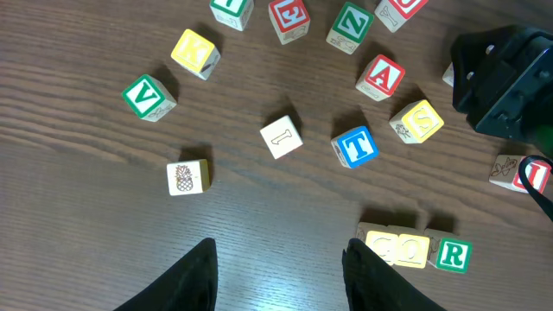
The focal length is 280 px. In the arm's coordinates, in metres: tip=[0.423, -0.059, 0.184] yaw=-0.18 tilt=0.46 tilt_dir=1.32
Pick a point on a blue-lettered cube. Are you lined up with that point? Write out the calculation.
Blue-lettered cube: at (354, 145)
Going straight down, the gripper lands at: (270, 188)
Gap right in the image ≈ 0.076 m
Gap up in the image ≈ 0.043 m
Image right, in the arm's axes = (cos(yaw), sin(yaw)) = (cos(-0.18), sin(-0.18)) = (0.984, -0.179)
Image up, in the arm's axes = (-sin(yaw), cos(yaw)) = (0.179, 0.984)
Move = gap right × image right + gap up × image up = 0.076 × (0.984, -0.179) + 0.043 × (0.179, 0.984) = (0.082, 0.029) m
New position = tip + move = (0.423, -0.059) + (0.082, 0.029) = (0.505, -0.030) m
Length of the move = √(0.082² + 0.029²) = 0.087 m
Lined up (within 0.02 m)? 0.087 ≥ 0.02, so no
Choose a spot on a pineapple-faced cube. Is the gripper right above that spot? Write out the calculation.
Pineapple-faced cube: at (187, 173)
Going straight down, the gripper lands at: (270, 188)
Gap right in the image ≈ -0.075 m
Gap up in the image ≈ 0.017 m
Image right, in the arm's axes = (cos(yaw), sin(yaw)) = (cos(-0.18), sin(-0.18)) = (0.984, -0.179)
Image up, in the arm's axes = (-sin(yaw), cos(yaw)) = (0.179, 0.984)
Move = gap right × image right + gap up × image up = -0.075 × (0.984, -0.179) + 0.017 × (0.179, 0.984) = (-0.071, 0.030) m
New position = tip + move = (0.423, -0.059) + (-0.071, 0.030) = (0.352, -0.029) m
Length of the move = √((-0.071)² + 0.030²) = 0.077 m
Lined up (within 0.02 m)? 0.077 ≥ 0.02, so no
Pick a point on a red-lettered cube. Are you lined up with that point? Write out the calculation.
Red-lettered cube: at (383, 74)
Going straight down, the gripper lands at: (270, 188)
Gap right in the image ≈ 0.102 m
Gap up in the image ≈ 0.108 m
Image right, in the arm's axes = (cos(yaw), sin(yaw)) = (cos(-0.18), sin(-0.18)) = (0.984, -0.179)
Image up, in the arm's axes = (-sin(yaw), cos(yaw)) = (0.179, 0.984)
Move = gap right × image right + gap up × image up = 0.102 × (0.984, -0.179) + 0.108 × (0.179, 0.984) = (0.120, 0.088) m
New position = tip + move = (0.423, -0.059) + (0.120, 0.088) = (0.543, 0.029) m
Length of the move = √(0.120² + 0.088²) = 0.149 m
Lined up (within 0.02 m)? 0.149 ≥ 0.02, so no
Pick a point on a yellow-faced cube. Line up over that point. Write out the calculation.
Yellow-faced cube: at (417, 122)
Going straight down, the gripper lands at: (270, 188)
Gap right in the image ≈ 0.135 m
Gap up in the image ≈ 0.065 m
Image right, in the arm's axes = (cos(yaw), sin(yaw)) = (cos(-0.18), sin(-0.18)) = (0.984, -0.179)
Image up, in the arm's axes = (-sin(yaw), cos(yaw)) = (0.179, 0.984)
Move = gap right × image right + gap up × image up = 0.135 × (0.984, -0.179) + 0.065 × (0.179, 0.984) = (0.144, 0.040) m
New position = tip + move = (0.423, -0.059) + (0.144, 0.040) = (0.567, -0.019) m
Length of the move = √(0.144² + 0.040²) = 0.149 m
Lined up already (within 0.02 m)? 0.149 ≥ 0.02, so no
